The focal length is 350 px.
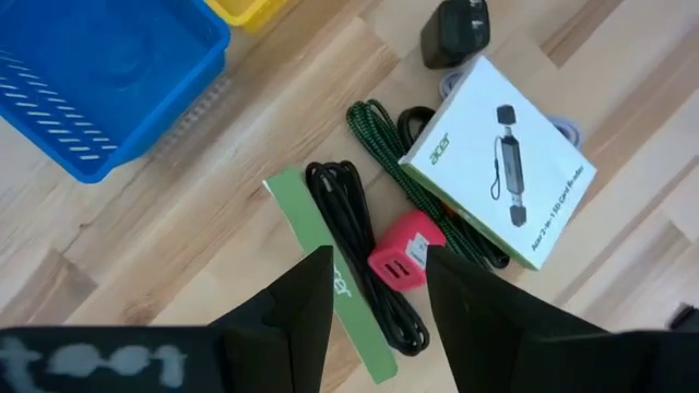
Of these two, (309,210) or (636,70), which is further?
(636,70)

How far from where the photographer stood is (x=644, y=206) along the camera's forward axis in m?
0.277

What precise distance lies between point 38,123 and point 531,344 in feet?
0.815

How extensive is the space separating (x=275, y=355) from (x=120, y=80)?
0.845 feet

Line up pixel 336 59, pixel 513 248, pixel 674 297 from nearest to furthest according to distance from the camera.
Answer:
pixel 513 248
pixel 336 59
pixel 674 297

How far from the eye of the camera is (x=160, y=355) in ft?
0.115

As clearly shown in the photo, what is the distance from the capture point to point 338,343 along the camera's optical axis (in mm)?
264

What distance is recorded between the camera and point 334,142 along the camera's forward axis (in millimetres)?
254

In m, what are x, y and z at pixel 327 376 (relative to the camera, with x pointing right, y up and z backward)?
(-0.019, -0.133, -0.265)

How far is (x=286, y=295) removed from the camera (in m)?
0.072

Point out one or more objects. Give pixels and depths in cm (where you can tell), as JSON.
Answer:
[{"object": "white box", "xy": [499, 158], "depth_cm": 22.0}, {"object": "green-and-black braided cable", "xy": [399, 179]}, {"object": "small pink-red charger block", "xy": [406, 253], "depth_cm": 21.2}, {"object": "coiled black cable", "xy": [400, 324]}, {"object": "pale green flat strip", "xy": [352, 311], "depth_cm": 17.4}, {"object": "small black plug", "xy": [457, 26], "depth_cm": 21.5}]

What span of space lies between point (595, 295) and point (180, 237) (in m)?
0.320

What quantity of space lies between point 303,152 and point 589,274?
9.53 inches

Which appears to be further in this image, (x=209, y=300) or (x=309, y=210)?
(x=209, y=300)

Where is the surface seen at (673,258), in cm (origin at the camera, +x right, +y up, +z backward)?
(25.9, -4.7, -28.2)

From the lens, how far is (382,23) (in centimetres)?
25.1

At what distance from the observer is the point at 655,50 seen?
0.883 ft

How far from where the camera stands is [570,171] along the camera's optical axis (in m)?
0.237
